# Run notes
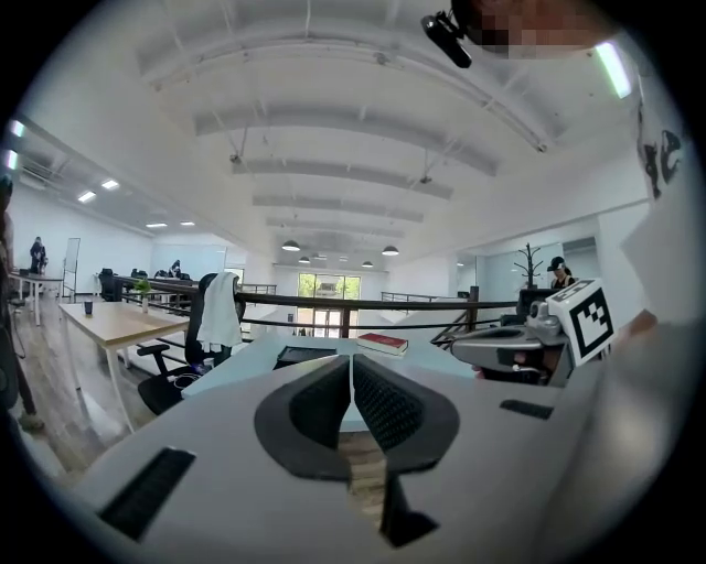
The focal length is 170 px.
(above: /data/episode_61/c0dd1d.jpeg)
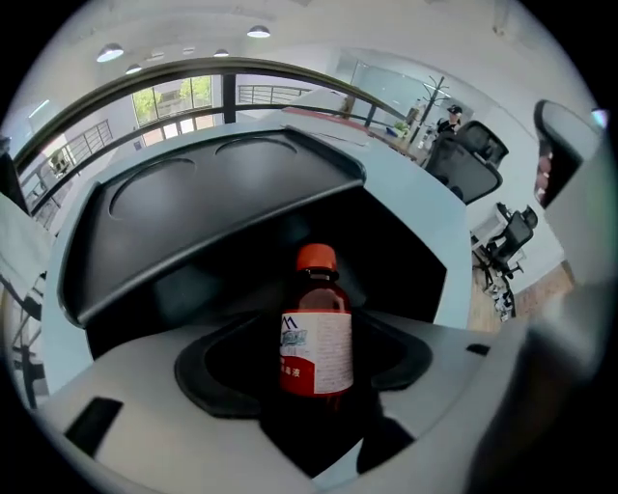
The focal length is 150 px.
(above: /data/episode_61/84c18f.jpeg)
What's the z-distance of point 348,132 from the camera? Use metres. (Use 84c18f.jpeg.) ~0.4m
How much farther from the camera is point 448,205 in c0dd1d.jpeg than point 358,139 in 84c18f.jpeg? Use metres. 4.0m
